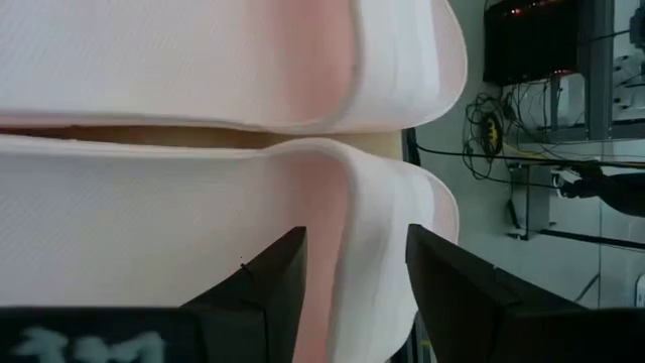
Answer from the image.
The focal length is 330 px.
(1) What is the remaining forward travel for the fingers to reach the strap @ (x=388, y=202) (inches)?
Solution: about 0.4 in
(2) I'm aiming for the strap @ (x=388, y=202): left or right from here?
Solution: right
